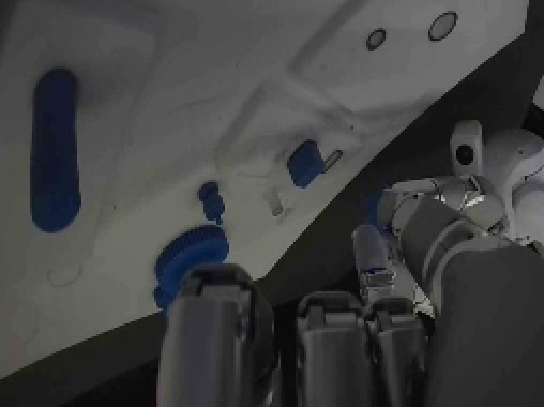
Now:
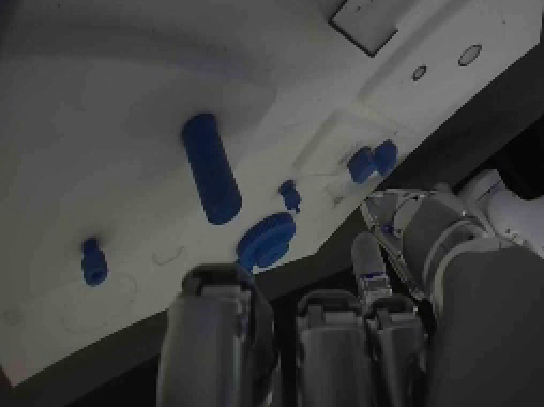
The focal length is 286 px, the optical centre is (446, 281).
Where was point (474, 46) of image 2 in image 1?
[448, 13]
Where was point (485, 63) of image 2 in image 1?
[461, 43]
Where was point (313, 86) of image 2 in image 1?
[225, 43]
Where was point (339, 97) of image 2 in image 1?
[265, 64]
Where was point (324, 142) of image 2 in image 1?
[250, 129]
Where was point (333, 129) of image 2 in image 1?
[260, 111]
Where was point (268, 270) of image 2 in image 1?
hidden
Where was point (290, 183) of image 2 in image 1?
[211, 185]
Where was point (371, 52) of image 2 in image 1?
out of view
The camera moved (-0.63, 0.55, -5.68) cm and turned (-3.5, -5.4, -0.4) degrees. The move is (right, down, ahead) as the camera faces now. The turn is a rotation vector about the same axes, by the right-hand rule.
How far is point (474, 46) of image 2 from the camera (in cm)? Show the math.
In image 1: (448, 13)
Lens distortion: too large to triangulate
Depth by eye ~ 20.2 cm
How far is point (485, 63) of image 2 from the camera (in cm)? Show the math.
In image 1: (461, 43)
Lens distortion: too large to triangulate
Depth by eye ~ 24.6 cm
